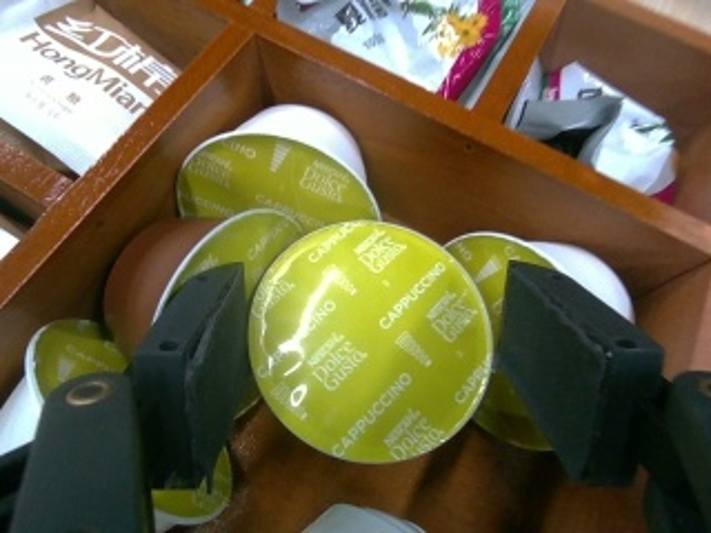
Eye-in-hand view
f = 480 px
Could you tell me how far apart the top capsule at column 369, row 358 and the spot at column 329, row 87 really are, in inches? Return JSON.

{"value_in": 2.8}

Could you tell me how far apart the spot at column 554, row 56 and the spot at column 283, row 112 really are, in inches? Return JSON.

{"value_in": 3.6}

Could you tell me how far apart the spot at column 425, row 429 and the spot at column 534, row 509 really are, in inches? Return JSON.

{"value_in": 1.9}

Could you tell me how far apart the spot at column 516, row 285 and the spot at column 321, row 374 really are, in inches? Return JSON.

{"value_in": 1.6}

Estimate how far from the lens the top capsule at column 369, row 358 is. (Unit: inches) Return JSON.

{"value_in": 3.7}

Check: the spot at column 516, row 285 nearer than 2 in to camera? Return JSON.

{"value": false}

